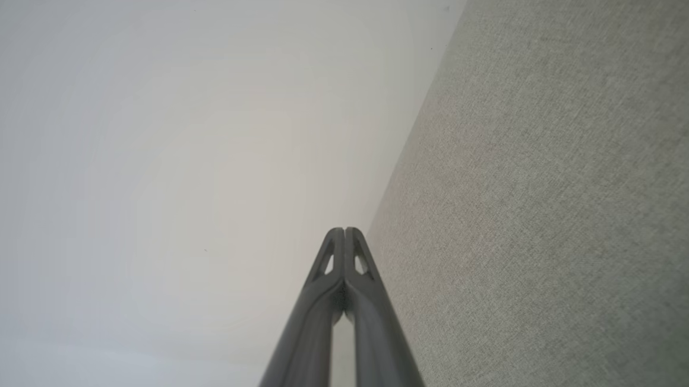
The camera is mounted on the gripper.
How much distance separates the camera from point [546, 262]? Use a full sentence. In this image, the depth of point [546, 262] is roughly 16 cm.
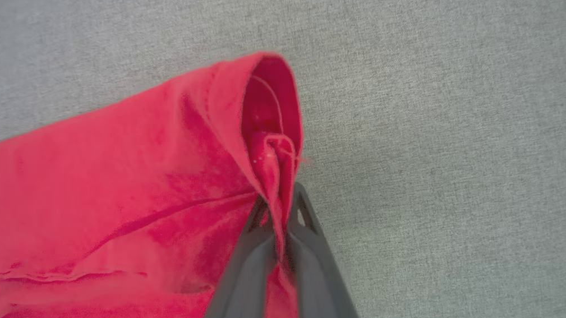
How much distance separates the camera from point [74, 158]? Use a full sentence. In this image, the depth of point [74, 158] is roughly 16 cm.
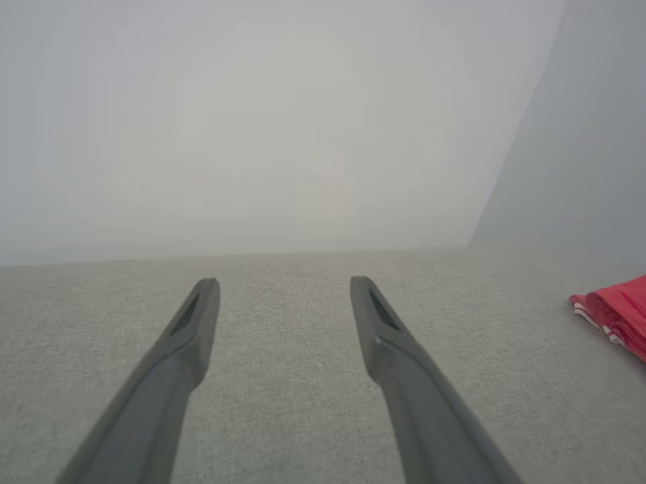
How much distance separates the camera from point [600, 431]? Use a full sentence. In this image, the depth of point [600, 431] is roughly 22 cm.
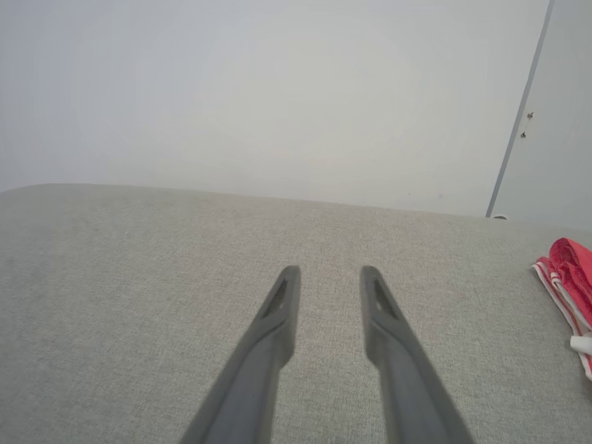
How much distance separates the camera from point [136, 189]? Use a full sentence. In this image, the depth of point [136, 189] is roughly 55 cm.
